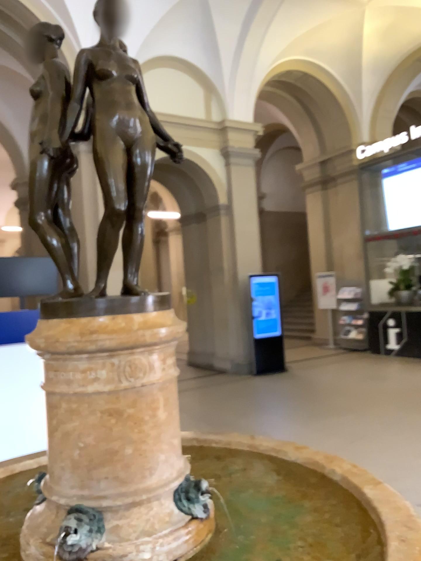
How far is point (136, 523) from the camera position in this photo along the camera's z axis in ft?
4.60

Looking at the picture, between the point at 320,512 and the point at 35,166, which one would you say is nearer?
the point at 35,166

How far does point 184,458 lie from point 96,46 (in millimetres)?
1424

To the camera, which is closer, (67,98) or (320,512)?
(67,98)

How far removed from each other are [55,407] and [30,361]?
338 centimetres

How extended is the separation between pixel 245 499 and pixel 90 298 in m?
1.10

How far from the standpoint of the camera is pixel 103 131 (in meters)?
1.47

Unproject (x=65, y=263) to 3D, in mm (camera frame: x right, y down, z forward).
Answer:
(-488, -53, 1584)

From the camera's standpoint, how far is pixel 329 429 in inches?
188

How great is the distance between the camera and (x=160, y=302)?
1.52 metres

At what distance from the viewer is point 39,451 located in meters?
2.49

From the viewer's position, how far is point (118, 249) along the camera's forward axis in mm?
1533

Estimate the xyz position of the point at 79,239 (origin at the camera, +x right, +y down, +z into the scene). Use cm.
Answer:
(-45, -14, 162)

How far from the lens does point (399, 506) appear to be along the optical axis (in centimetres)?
155

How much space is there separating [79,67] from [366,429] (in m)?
4.36

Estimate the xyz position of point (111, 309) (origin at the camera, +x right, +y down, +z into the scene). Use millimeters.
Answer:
(-305, 92, 1449)

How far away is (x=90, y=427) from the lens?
1.43m

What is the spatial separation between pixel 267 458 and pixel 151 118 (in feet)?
5.29

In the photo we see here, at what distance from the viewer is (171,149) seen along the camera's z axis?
1732mm

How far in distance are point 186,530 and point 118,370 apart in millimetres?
535
